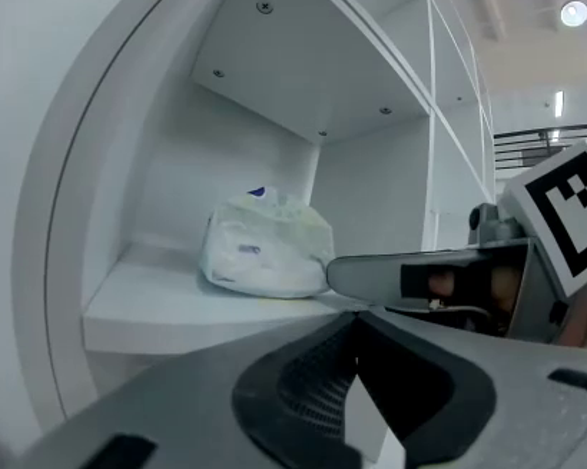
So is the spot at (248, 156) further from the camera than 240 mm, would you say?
Yep.
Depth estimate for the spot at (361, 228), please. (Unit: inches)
11.3 in.
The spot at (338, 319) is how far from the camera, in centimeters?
10.2 cm.
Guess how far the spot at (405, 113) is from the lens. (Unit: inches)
8.9 in.
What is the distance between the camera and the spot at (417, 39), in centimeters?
23.3 cm.
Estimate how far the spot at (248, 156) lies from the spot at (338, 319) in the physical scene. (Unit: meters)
0.306 m.
